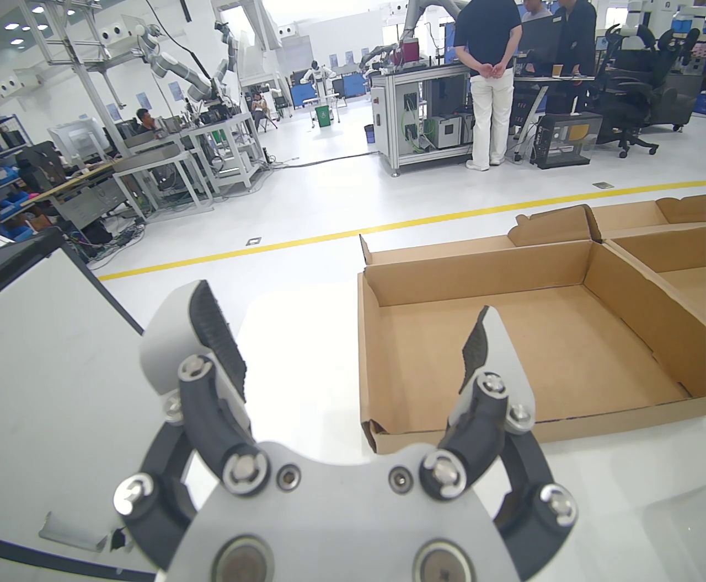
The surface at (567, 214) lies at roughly 38 centimeters from the camera.
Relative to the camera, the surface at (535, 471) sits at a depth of 7 centimeters.
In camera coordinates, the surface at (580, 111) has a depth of 244 centimeters.
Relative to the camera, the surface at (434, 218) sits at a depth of 215 centimeters.
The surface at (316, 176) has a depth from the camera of 340 centimeters.
